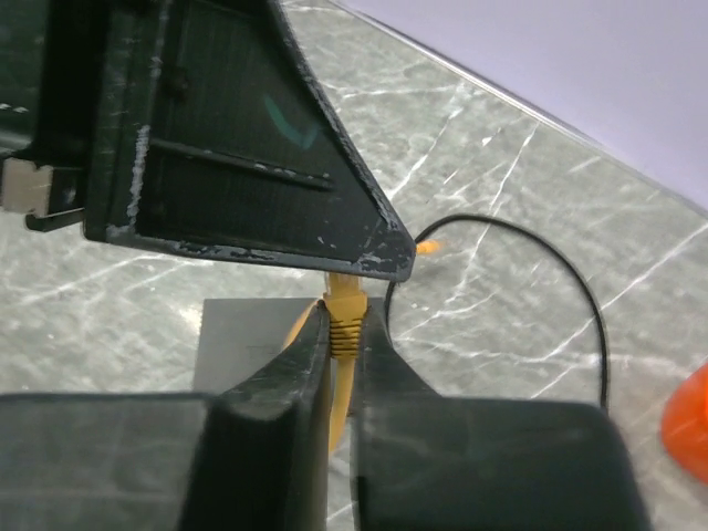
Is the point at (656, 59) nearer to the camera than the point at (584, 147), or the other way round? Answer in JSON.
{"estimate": "point at (656, 59)"}

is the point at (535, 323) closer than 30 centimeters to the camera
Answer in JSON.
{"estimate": false}

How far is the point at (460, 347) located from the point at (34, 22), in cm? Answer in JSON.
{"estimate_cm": 38.2}

